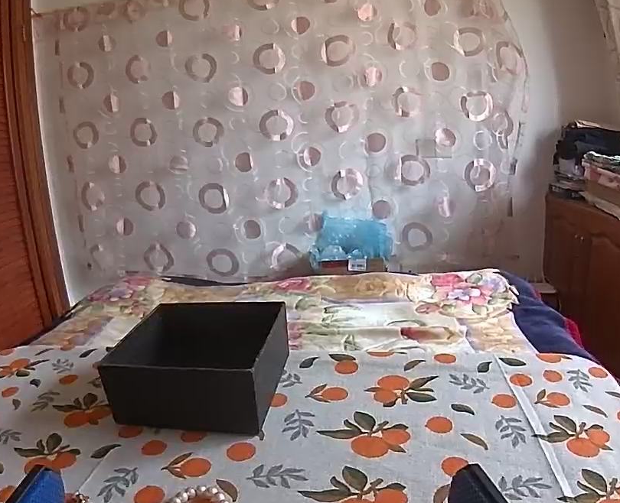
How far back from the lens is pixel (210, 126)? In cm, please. I'd say 214 cm.
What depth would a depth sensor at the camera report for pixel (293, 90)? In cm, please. Looks like 210 cm.
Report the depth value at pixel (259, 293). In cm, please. It's roughly 150 cm from the lens.
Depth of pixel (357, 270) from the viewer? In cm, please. Somewhere near 201 cm.
